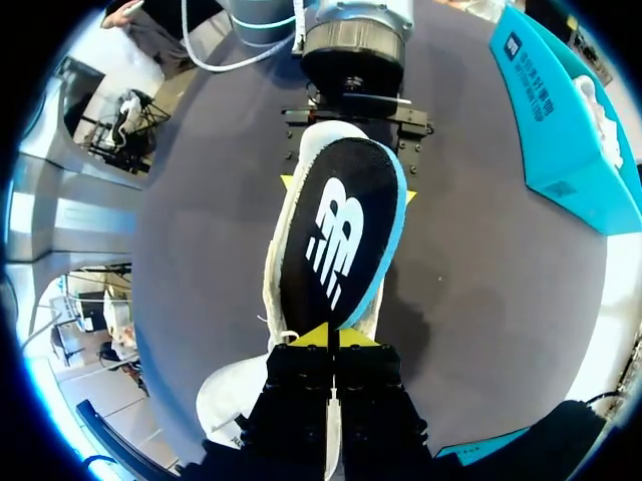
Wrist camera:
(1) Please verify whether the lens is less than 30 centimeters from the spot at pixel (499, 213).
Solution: yep
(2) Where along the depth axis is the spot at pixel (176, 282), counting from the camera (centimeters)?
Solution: The camera is 25.5 centimeters from the spot at pixel (176, 282).
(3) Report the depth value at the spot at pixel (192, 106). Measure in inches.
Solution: I'd say 10.7 inches.
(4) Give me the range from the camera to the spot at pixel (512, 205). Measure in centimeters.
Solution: I'd say 19.1 centimeters.
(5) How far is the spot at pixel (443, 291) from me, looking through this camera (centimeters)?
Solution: 20.3 centimeters, roughly.
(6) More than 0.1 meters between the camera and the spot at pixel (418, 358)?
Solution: yep
